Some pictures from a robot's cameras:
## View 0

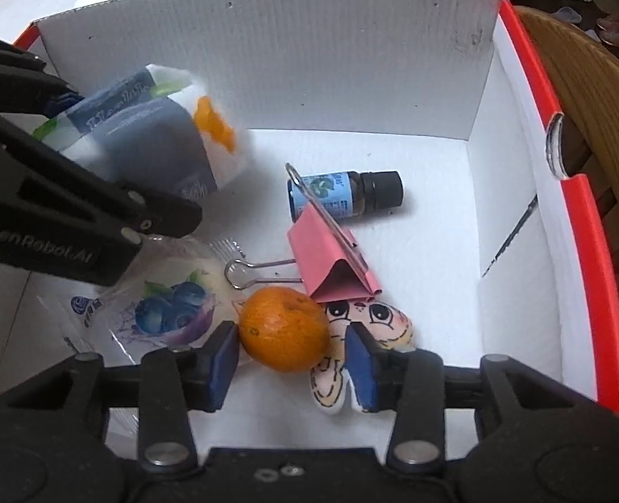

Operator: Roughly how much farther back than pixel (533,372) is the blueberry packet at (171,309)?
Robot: Roughly 3.4 inches
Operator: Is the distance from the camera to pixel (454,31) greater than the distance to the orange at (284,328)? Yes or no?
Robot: Yes
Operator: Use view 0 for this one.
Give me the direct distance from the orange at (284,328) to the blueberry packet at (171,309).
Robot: Roughly 2.3 inches
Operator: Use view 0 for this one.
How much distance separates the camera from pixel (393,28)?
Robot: Roughly 7.7 inches
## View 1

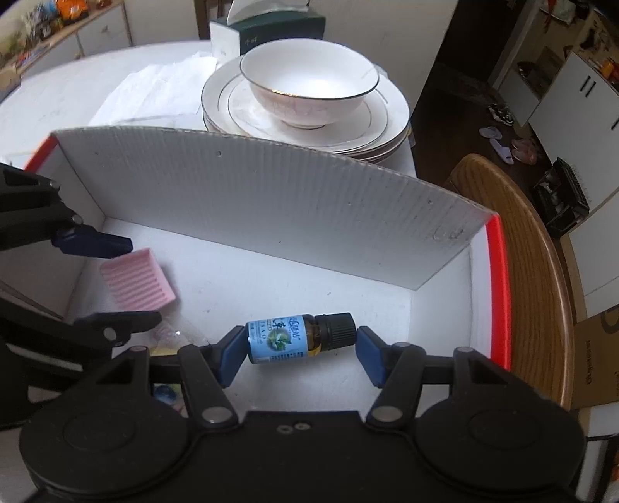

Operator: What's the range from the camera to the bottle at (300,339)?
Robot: Roughly 5.4 inches
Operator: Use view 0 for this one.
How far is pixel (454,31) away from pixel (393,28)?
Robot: Roughly 1.3 inches
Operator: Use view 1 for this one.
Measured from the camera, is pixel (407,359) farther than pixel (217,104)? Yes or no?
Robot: No
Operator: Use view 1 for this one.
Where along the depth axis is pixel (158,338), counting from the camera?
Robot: Roughly 6.9 inches
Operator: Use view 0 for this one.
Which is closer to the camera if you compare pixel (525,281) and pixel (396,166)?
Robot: Pixel (525,281)
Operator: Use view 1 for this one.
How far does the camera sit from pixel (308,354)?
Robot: Roughly 5.6 inches
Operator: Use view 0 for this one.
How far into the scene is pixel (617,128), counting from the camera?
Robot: Roughly 10.6 inches
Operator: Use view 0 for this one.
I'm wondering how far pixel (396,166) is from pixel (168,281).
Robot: Roughly 6.0 inches
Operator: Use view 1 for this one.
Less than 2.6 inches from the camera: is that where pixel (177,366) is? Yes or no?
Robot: No
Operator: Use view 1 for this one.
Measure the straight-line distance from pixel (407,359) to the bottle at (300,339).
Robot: Roughly 2.5 inches
